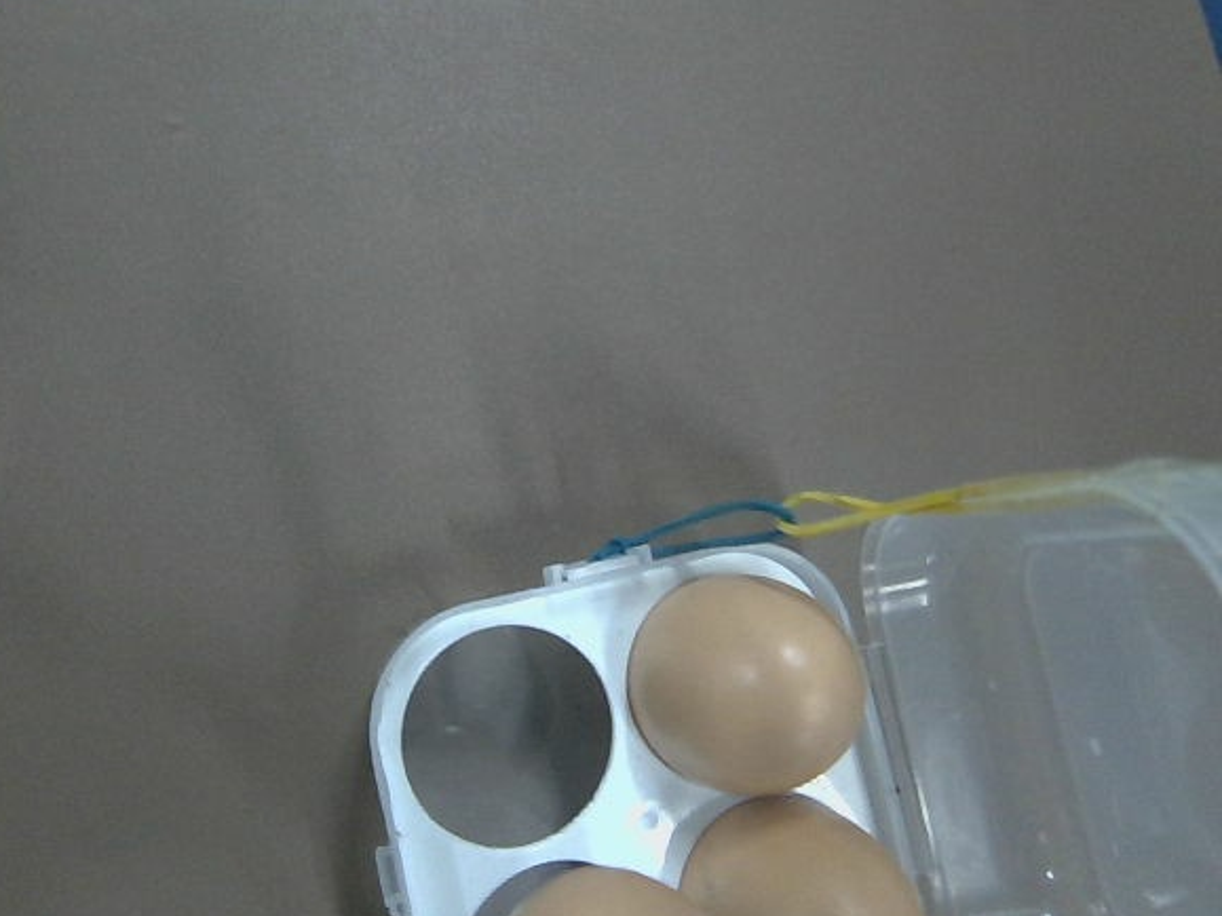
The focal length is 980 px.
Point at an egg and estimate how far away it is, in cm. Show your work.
Location: (746, 682)
Opposite edges: (634, 648), (860, 723)
Span in pixels = √((860 - 634)² + (723 - 648)²) = 238 px
True span ≈ 4.5 cm
Distance from the camera = focal length · true span / span in pixels = 980 · 4.5 / 238 = 18.5 cm
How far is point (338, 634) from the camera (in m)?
0.216
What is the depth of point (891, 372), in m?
0.260
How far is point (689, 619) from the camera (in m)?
0.192
